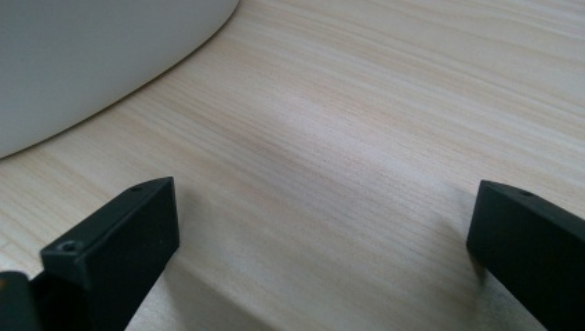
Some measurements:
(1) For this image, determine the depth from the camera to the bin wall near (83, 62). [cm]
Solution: approx. 10.4 cm
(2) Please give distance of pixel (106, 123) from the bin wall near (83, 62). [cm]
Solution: approx. 2.6 cm
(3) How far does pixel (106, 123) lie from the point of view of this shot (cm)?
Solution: approx. 12.1 cm
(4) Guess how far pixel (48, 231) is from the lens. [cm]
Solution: approx. 10.1 cm
